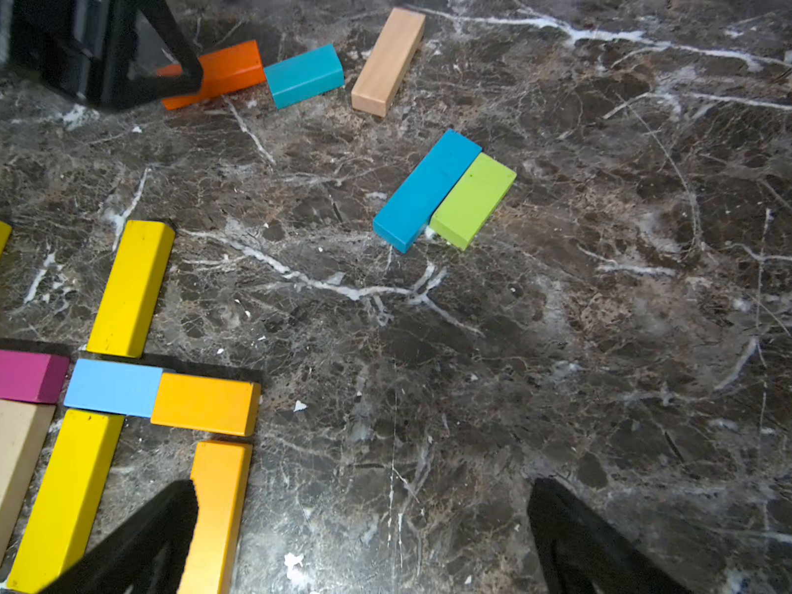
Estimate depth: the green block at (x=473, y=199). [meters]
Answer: Approx. 0.229 m
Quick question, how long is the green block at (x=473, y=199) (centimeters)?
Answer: Approx. 6.5 cm
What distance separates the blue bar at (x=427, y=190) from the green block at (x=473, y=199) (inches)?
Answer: Approx. 1.3 in
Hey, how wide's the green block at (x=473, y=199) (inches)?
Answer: Approx. 1.2 in
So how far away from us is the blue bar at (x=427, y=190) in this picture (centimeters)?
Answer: Approx. 23.4 cm
